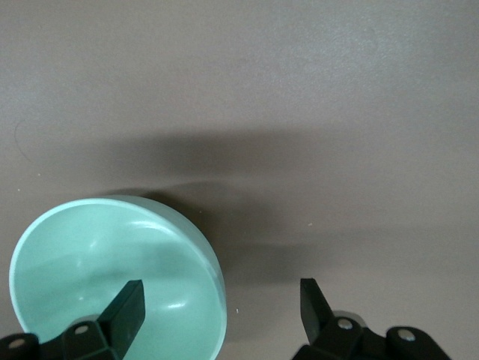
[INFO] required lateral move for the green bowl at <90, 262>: left
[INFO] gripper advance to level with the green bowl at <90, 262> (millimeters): 53
